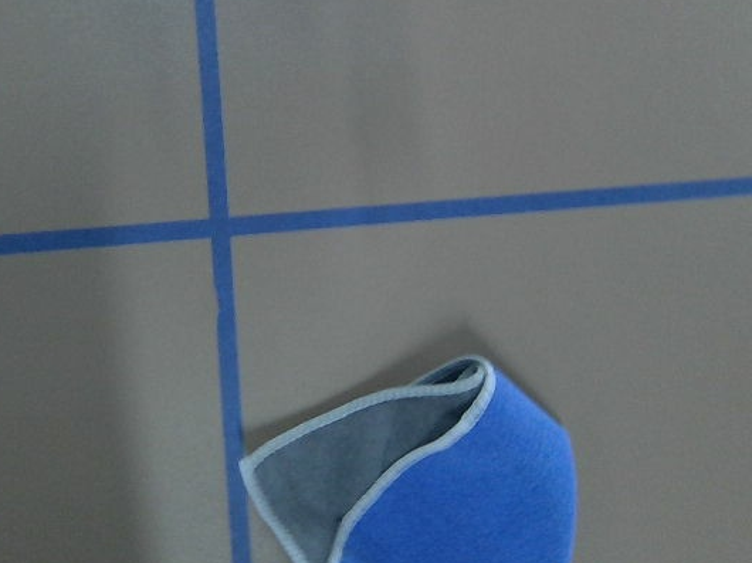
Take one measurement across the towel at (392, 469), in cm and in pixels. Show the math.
True size ≈ 17.6 cm
Edges: (241, 469), (573, 469)
Size in pixels = 573 − 241 = 332 px
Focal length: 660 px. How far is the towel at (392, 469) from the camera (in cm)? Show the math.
Depth = focal length × true size / size in pixels = 660 × 17.6 / 332 = 35.0 cm
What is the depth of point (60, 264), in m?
0.334
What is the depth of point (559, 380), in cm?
36.1
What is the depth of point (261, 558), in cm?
34.6
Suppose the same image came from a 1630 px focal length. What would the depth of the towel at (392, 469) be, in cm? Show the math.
Depth = focal length × true size / size in pixels = 1630 × 17.6 / 332 = 86.4 cm
